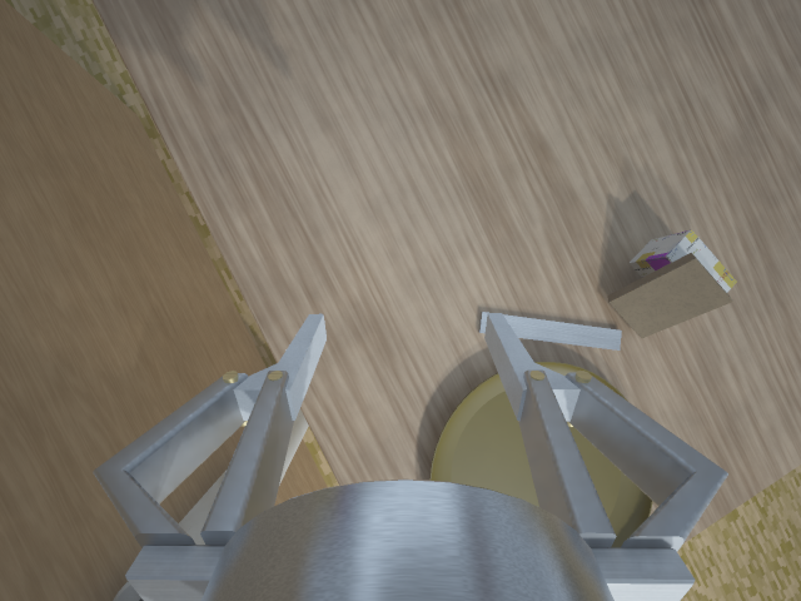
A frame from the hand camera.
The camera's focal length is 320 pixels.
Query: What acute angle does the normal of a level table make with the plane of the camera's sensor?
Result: 83 deg.
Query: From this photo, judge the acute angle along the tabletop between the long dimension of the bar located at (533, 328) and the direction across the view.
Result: 7 deg.
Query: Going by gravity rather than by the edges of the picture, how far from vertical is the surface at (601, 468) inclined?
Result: 90 deg.
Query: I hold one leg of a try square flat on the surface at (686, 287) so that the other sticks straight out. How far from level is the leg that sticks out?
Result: 44 deg.
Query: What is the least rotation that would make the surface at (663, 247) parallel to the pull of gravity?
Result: 1 deg.
